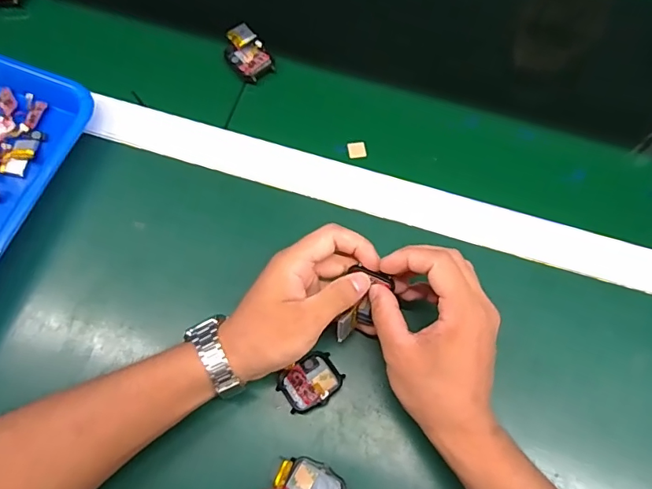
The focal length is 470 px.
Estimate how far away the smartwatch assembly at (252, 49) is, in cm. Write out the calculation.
Edges: (229, 29), (262, 78)
Real span: about 5.7 cm
Span in the image = sqrt((262 - 229)^2 + (78 - 29)^2) = 59 px
Distance from the camera = focal length * real span / span in the image = 470 * 5.7 / 59 = 45.4 cm
